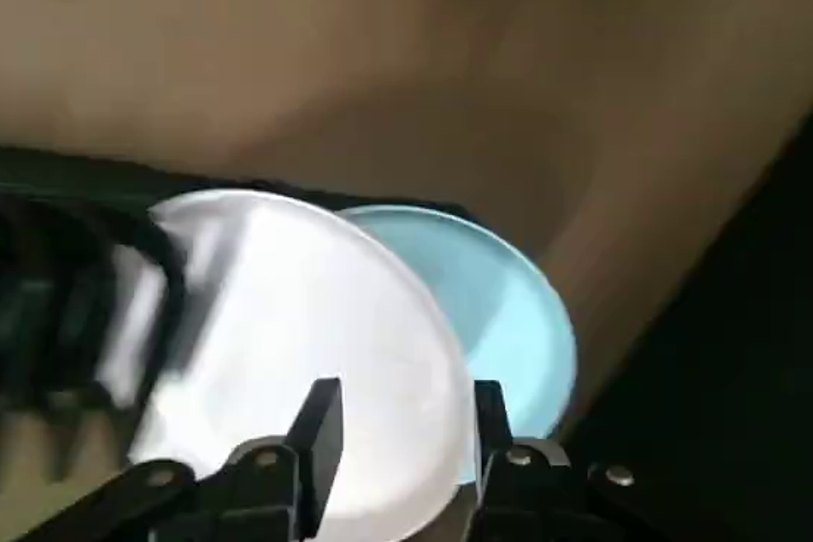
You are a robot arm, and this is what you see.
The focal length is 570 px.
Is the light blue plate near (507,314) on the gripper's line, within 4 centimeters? no
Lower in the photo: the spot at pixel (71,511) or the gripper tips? the spot at pixel (71,511)
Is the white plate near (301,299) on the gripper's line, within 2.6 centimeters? no
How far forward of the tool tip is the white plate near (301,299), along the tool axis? roughly 11 centimeters
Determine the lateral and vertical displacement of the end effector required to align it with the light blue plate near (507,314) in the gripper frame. right: 5 centimeters and down: 3 centimeters
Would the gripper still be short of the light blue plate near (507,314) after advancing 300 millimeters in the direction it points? no
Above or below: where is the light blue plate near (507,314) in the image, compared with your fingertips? above
